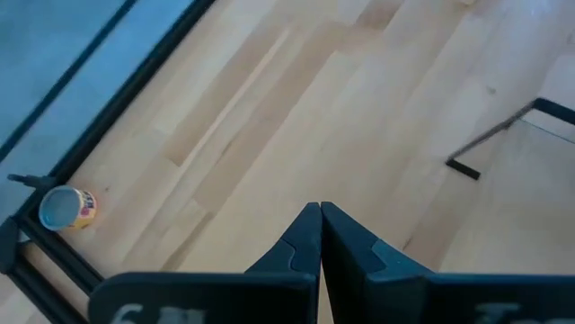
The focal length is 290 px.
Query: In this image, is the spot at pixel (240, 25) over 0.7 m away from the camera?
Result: no
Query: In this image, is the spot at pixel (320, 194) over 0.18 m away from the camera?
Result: yes
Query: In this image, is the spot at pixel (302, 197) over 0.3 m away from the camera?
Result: yes
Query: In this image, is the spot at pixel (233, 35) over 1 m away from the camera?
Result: no
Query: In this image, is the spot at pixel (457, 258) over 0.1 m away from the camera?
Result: yes
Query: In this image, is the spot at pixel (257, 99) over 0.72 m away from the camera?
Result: no
